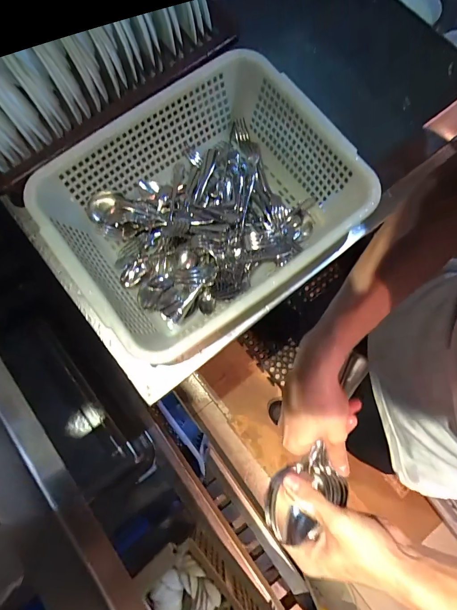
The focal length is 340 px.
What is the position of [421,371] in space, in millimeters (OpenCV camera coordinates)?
(231, 80, 403)

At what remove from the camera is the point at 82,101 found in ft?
1.677

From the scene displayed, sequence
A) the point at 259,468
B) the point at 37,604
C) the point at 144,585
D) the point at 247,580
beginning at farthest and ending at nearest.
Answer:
the point at 259,468 → the point at 247,580 → the point at 144,585 → the point at 37,604

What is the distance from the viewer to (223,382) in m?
1.303

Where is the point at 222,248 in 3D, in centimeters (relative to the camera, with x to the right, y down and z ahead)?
(-1.0, -9.2, 54.2)

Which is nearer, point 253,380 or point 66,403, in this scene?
point 66,403

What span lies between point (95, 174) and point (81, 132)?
2.83 inches

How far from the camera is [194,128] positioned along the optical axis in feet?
1.956

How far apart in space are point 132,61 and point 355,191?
397 mm

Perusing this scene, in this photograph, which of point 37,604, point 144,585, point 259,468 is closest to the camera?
point 37,604

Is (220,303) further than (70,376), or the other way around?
(70,376)

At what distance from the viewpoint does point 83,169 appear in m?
0.520

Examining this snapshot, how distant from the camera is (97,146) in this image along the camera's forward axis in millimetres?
509

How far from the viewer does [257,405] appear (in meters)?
1.299

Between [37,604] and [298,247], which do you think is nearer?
[37,604]

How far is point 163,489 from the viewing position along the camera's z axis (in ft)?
2.081

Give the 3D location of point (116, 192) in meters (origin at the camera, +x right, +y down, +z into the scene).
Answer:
(-0.197, -0.197, 0.588)

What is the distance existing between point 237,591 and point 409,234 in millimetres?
625

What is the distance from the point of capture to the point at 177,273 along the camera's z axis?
547 millimetres

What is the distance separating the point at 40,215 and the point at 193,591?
586 millimetres

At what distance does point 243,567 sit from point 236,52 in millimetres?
875

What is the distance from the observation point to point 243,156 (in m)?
0.613

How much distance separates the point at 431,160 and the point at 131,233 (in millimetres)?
533
